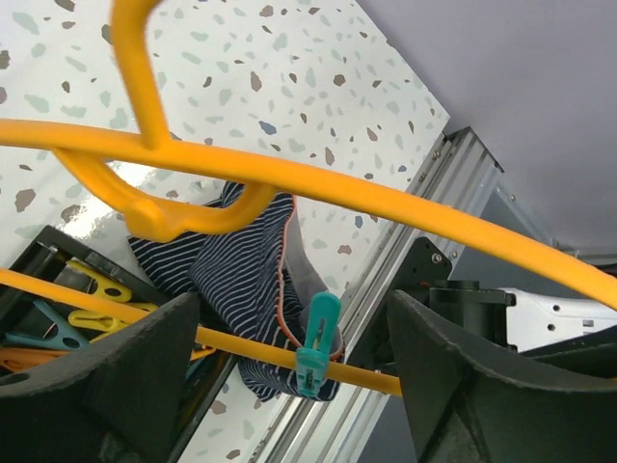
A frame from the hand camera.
Is the teal clip at (67,340) right of the gripper or left of it?
left
whats the distance gripper tips -> the blue clip at (311,357)
In mm, please.
24 mm
Along the direction of approach, how far does the teal clip at (67,340) lie ahead of the tips (mm)?
62 mm
